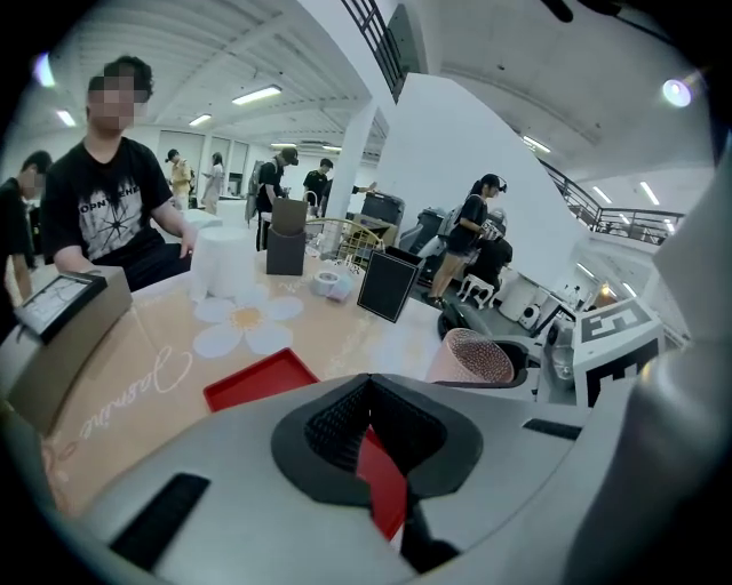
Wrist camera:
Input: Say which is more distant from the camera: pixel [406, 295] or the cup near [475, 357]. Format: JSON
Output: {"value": "pixel [406, 295]"}
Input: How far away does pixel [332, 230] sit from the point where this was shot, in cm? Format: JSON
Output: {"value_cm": 236.8}
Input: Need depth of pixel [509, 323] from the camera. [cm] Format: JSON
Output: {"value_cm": 220.4}
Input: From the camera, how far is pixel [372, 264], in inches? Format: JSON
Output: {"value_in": 11.5}
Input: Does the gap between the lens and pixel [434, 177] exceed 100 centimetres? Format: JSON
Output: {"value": true}
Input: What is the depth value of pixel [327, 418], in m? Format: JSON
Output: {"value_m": 0.066}
